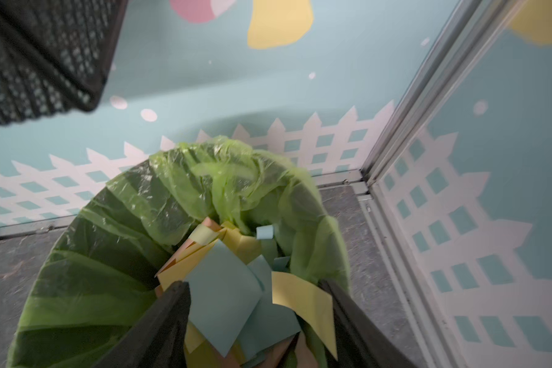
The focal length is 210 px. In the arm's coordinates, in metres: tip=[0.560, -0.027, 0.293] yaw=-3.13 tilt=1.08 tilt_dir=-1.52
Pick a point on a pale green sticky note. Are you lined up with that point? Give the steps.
Pale green sticky note: pixel (272, 323)
Spot straight below the gripper: (263, 319)
Offset right in the picture ≈ 0.010 m
Offset up in the picture ≈ -0.003 m
Picture right, in the arm's axes = (cos(yaw), sin(yaw)) = (cos(-3.13), sin(-3.13)) = (-1.000, -0.012)
Picture up, in the arm's axes = (-sin(yaw), cos(yaw)) = (0.012, -1.000)
Move = offset right * picture right + offset up * picture up = 0.010 * (-1.000, -0.012) + (-0.003) * (0.012, -1.000) = (-0.010, 0.003) m
Goal = tip + move = (0.560, -0.027) + (-0.010, 0.003) = (0.550, -0.024) m
Length of the move = sqrt((-0.010)^2 + 0.003^2) = 0.010 m
Lined up (within 0.02 m)? 0.010 < 0.02, so yes
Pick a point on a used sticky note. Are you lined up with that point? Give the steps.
Used sticky note: pixel (225, 288)
Spot straight below the gripper: (263, 319)
Offset right in the picture ≈ -0.039 m
Offset up in the picture ≈ 0.025 m
Picture right, in the arm's axes = (cos(yaw), sin(yaw)) = (cos(-3.13), sin(-3.13)) = (-1.000, -0.012)
Picture up, in the arm's axes = (-sin(yaw), cos(yaw)) = (0.012, -1.000)
Move = offset right * picture right + offset up * picture up = -0.039 * (-1.000, -0.012) + 0.025 * (0.012, -1.000) = (0.039, -0.025) m
Goal = tip + move = (0.560, -0.027) + (0.039, -0.025) = (0.599, -0.052) m
Length of the move = sqrt(0.039^2 + (-0.025)^2) = 0.046 m
Lined up (within 0.02 m)? 0.046 >= 0.02, so no
